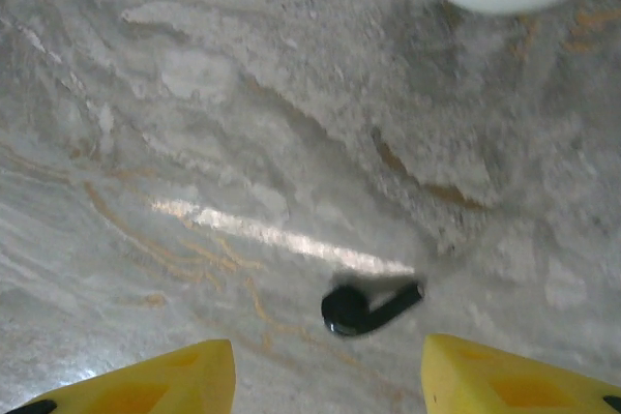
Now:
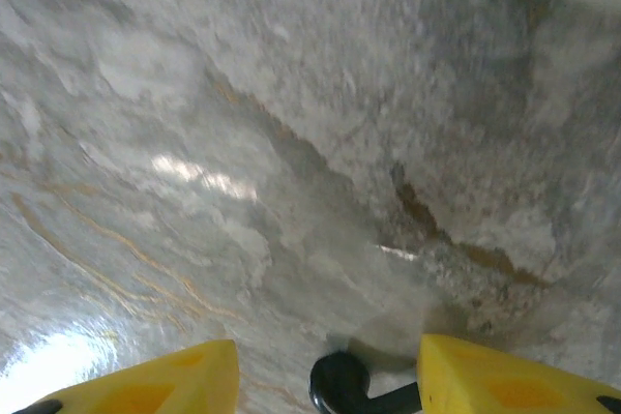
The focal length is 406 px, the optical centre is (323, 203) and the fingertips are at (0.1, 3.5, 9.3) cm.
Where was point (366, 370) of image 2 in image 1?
[365, 296]
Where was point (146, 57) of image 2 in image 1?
[197, 67]
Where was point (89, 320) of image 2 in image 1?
[138, 287]
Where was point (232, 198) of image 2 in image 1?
[258, 166]
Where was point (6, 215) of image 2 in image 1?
[77, 202]
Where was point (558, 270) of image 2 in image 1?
[494, 196]
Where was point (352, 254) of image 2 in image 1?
[348, 201]
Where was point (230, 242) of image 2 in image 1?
[256, 203]
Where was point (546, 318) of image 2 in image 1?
[492, 235]
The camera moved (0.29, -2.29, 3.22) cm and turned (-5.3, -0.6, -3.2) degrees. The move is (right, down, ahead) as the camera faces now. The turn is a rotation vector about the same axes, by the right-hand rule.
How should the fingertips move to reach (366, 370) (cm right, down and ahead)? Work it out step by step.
Match in image 1: (365, 296)
Lens distortion: small
Corrected for the turn = (365, 296) rotated by (5.3, 0.6, 3.2) degrees = (364, 260)
Shift in y = 260 - 370 = -110 px
Pixels from centre = 260 - 203 = 57 px
Depth = (focal length · move down - pixels from centre · move ahead) / shift = (406 · (-2.29) - 57 · 3.22) / (-110) = (-929.74 - 183.54) / (-110) = -1113.28 / (-110) = 10.1 cm
Right of the camera = (x - centre x) · depth / focal length = (366 - 323) · 10.1 / 406 = 1.1 cm
Down from the camera = (y - centre y) · depth / focal length = (370 - 203) · 10.1 / 406 = 4.2 cm
From the fingertips = (right, down, depth) - fingertips = (1.1, 4.2, 10.1) - (0.1, 3.5, 9.3) = (1.0, 0.7, 0.8) cm
If I closed now, would that point be between the fingertips? yes
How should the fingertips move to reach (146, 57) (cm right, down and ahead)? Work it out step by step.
Match in image 1: (197, 67)
Lens distortion: small
Corrected for the turn = (197, 67) rotated by (5.3, 0.6, 3.2) degrees = (206, 17)
Shift in x = 206 - 146 = 60 px
Pixels from centre = 206 - 323 = -117 px
Depth = (focal length · move right - pixels from centre · move ahead) / shift = (406 · 0.29 - (-117) · 3.22) / 60 = (117.74 - (-376.74)) / 60 = 494.48 / 60 = 8.2 cm
Right of the camera = (x - centre x) · depth / focal length = (146 - 323) · 8.2 / 406 = -3.6 cm
Down from the camera = (y - centre y) · depth / focal length = (57 - 203) · 8.2 / 406 = -2.9 cm
From the fingertips = (right, down, depth) - fingertips = (-3.6, -2.9, 8.2) - (0.1, 3.5, 9.3) = (-3.7, -6.4, -1.1) cm
If I closed now, would that point be between the fingertips? no
